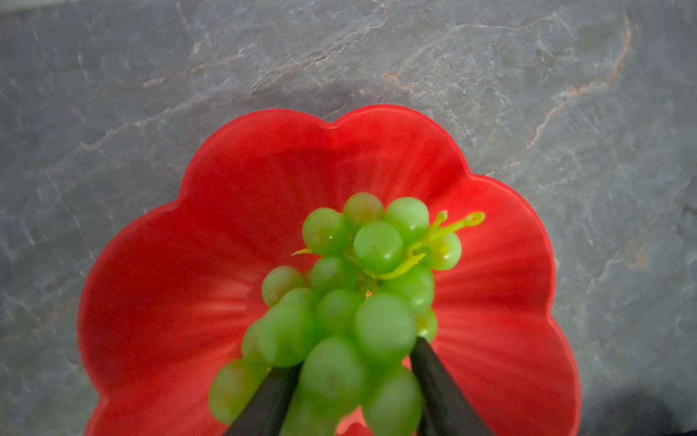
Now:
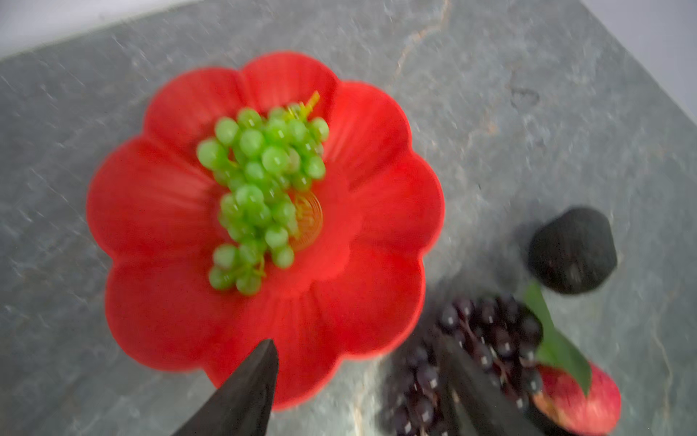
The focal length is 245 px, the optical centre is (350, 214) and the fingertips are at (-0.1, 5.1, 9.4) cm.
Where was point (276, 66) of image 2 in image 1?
[385, 124]
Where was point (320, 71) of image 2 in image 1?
[446, 146]
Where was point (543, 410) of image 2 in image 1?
out of view
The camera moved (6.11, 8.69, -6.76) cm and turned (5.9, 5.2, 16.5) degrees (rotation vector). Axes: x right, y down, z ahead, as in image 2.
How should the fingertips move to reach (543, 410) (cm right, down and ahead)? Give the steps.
Same point in image 1: out of view, so can't triangulate
Estimated depth ≈ 20.1 cm
Right of the camera ≈ 15.9 cm
Down from the camera ≈ 15.1 cm
From the fingertips = (right, down, depth) − fingertips = (15.9, 15.1, 20.1) − (-0.1, 5.1, 9.4) = (16.0, 10.0, 10.7) cm
Would closing now pinch that exact spot? no
